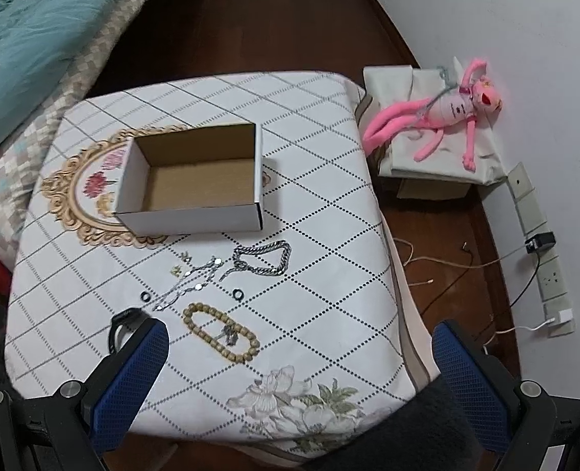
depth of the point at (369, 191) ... 431 mm
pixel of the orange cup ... no orange cup in view
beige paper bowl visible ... no
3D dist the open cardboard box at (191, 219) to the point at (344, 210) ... 197 mm
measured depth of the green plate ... not found
